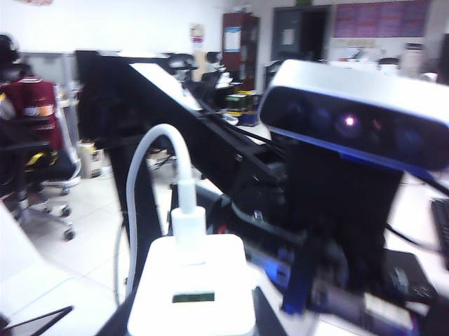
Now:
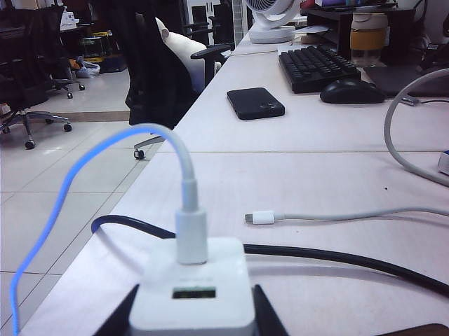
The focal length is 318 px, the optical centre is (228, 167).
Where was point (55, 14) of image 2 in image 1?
[215, 76]
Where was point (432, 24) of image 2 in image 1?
out of view
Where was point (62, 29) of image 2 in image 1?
[216, 87]
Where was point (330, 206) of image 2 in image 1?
out of view
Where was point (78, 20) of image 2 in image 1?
[231, 79]
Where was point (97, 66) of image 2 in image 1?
[235, 120]
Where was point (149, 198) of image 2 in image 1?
out of view
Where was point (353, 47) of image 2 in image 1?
out of view
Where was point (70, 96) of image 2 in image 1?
hidden
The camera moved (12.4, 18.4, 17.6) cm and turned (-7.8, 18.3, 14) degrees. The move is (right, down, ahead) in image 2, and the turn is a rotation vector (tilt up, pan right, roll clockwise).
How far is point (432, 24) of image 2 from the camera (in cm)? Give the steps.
Match in image 1: out of view, so can't triangulate
Depth ≈ 83.5 cm
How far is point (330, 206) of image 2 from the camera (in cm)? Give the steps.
Match in image 1: out of view, so can't triangulate
Depth ≈ 30.9 cm
